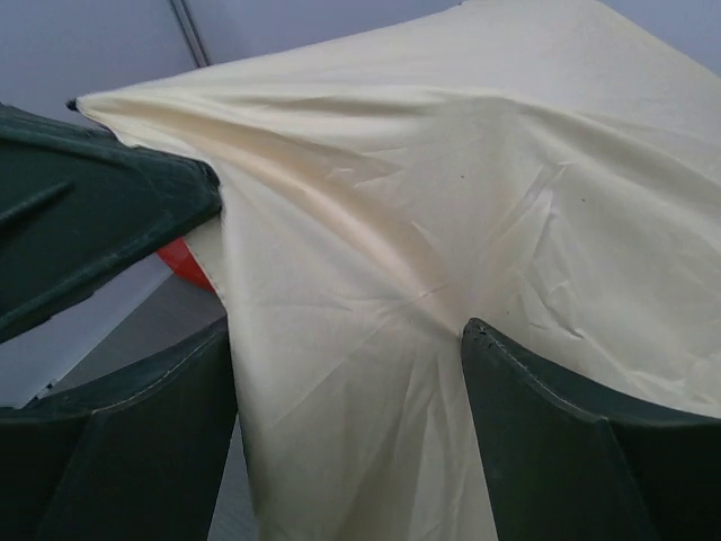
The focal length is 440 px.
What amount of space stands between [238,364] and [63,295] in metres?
0.047

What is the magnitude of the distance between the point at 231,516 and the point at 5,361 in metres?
0.540

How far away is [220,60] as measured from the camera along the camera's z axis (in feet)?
3.047

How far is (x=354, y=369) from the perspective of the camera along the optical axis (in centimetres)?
13.3

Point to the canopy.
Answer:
[451,203]

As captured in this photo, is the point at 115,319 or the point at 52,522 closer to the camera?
the point at 52,522

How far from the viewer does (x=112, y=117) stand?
131mm

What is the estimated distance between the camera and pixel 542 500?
3.22 inches

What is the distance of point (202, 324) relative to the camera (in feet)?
2.829

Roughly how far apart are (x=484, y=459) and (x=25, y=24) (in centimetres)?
90.4

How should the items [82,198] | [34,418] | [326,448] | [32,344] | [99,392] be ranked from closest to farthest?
[34,418]
[99,392]
[82,198]
[326,448]
[32,344]

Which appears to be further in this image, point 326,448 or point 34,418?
point 326,448

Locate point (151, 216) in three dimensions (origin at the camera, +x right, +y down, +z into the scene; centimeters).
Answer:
(-5.2, -1.3, 10.8)

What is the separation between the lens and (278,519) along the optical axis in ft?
0.396

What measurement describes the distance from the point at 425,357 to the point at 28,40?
86.7 centimetres

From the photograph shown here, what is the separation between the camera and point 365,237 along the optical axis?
14.6 cm

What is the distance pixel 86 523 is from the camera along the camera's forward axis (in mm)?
67

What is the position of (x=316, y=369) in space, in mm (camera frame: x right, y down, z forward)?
(-13, 29, 127)
